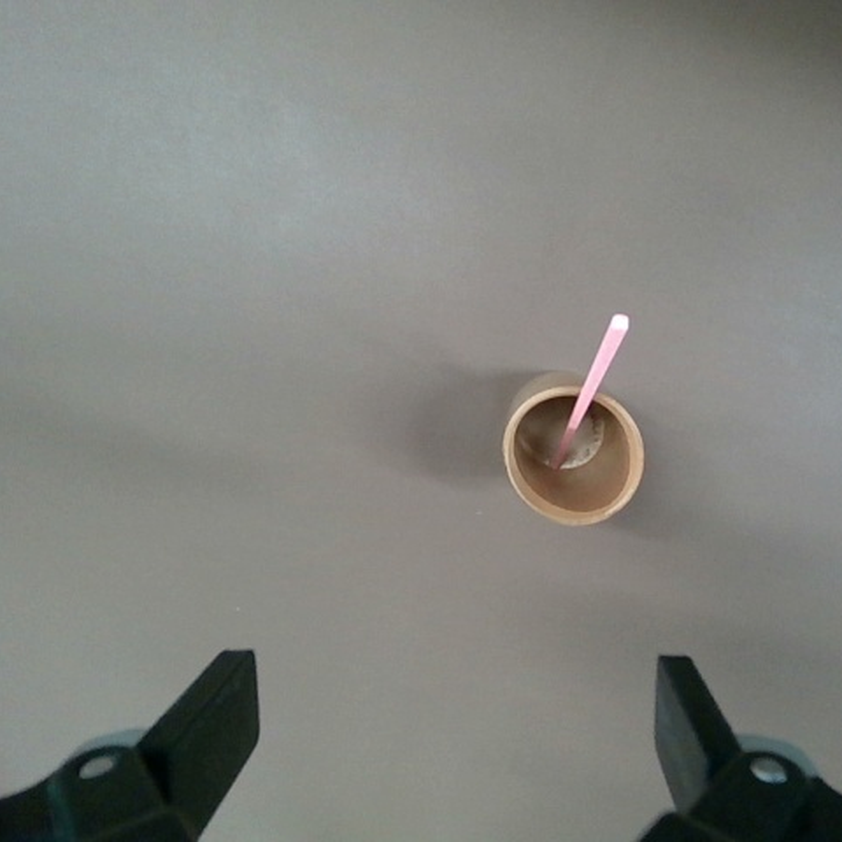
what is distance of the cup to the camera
452 mm
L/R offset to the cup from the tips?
right 72 mm
